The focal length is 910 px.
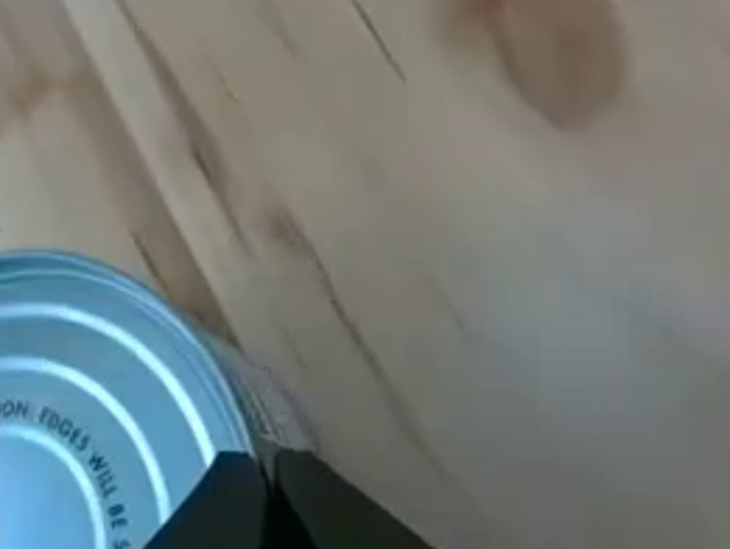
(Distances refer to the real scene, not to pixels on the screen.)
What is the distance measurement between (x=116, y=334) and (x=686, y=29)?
9.0 cm

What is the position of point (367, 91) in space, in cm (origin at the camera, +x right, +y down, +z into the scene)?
(0.0, -3.0, 15.3)

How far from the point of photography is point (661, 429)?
12.3 centimetres

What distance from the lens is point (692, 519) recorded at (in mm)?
119

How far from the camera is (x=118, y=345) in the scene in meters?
0.122

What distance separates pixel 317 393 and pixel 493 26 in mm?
63

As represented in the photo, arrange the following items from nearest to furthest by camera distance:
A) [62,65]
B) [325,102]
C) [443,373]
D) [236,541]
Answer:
[236,541] → [443,373] → [325,102] → [62,65]

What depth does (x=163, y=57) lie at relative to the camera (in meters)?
0.170

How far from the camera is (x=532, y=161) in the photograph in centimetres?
14.0

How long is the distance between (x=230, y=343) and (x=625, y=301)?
0.193 ft

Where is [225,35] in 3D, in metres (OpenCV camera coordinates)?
(-0.026, -0.044, 0.167)

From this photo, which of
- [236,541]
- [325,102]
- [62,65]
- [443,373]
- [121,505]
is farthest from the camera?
[62,65]

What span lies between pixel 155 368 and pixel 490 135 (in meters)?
0.062

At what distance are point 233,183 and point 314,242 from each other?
0.020 m

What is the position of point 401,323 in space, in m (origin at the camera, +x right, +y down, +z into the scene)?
(0.005, 0.007, 0.139)

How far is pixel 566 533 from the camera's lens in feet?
0.402

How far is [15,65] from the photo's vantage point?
0.603 feet

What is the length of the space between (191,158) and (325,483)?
8.3cm

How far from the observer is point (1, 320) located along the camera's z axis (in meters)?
0.128

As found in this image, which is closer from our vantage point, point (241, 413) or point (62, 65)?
point (241, 413)

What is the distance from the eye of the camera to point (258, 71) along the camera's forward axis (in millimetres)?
162

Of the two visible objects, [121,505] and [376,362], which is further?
[376,362]

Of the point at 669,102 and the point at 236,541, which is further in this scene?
the point at 669,102
